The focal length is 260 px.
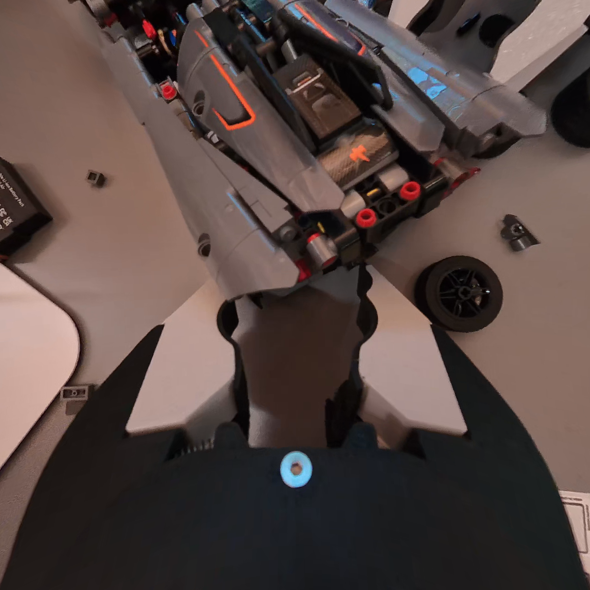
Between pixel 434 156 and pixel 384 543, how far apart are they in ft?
0.303

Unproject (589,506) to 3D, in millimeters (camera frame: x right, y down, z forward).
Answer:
(162, 115, 140)

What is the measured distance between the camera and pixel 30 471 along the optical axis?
0.499ft

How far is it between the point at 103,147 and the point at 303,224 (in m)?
0.174

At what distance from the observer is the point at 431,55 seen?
0.275 ft

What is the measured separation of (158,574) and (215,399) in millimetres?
31

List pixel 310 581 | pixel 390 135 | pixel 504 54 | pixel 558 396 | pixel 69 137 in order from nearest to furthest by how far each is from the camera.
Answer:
pixel 310 581, pixel 390 135, pixel 504 54, pixel 558 396, pixel 69 137

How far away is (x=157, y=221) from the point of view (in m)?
0.165

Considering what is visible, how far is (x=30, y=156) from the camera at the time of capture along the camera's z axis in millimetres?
171

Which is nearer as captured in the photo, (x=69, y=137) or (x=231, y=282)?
(x=231, y=282)

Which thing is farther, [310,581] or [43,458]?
[43,458]

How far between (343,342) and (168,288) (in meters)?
0.112

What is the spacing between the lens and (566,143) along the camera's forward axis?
0.159 meters

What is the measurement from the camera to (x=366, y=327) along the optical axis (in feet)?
0.333

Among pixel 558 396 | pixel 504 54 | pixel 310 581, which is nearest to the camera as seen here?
pixel 310 581

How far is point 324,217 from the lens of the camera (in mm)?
79

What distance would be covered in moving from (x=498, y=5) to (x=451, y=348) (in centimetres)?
24.8

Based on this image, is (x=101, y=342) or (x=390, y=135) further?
(x=101, y=342)

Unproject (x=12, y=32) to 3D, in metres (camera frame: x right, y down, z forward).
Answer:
(-0.198, -0.185, 0.180)

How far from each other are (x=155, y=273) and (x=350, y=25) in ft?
0.511

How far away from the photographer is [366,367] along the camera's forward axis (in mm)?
74

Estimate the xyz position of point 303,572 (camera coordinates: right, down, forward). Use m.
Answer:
(0.001, 0.041, 0.039)

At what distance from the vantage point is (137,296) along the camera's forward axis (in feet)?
0.526
